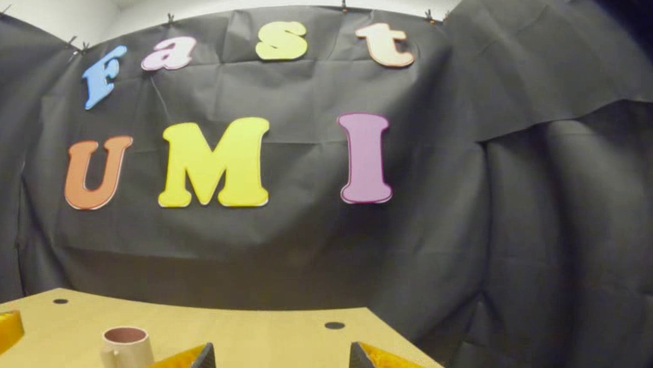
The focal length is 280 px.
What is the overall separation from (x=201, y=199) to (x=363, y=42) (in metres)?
0.917

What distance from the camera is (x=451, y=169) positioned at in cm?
80.2

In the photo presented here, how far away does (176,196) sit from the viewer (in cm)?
75.5

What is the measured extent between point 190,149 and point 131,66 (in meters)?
0.658

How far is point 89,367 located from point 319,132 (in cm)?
89.2

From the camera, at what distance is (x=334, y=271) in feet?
2.489

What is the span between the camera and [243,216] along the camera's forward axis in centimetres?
75.7

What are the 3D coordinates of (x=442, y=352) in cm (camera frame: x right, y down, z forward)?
(41.1, 59.4, 68.4)

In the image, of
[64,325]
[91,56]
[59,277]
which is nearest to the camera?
[64,325]

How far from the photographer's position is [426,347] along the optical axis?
0.689 m

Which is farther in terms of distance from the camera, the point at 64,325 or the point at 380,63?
the point at 380,63

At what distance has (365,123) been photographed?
31.96 inches

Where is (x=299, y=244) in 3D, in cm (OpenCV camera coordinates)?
(-7.4, 19.0, 75.4)

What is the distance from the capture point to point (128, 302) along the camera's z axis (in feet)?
2.094

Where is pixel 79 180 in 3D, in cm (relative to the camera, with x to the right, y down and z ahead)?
(-92.6, -6.4, 73.8)

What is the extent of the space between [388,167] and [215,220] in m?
0.533

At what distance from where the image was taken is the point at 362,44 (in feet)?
3.224

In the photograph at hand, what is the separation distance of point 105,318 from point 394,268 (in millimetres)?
849

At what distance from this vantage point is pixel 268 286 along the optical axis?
732mm

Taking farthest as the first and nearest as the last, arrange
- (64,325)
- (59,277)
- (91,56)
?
(91,56)
(59,277)
(64,325)

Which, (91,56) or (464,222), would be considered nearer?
(464,222)

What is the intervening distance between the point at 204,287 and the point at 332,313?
1.295 ft

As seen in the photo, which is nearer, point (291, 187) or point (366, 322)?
point (366, 322)
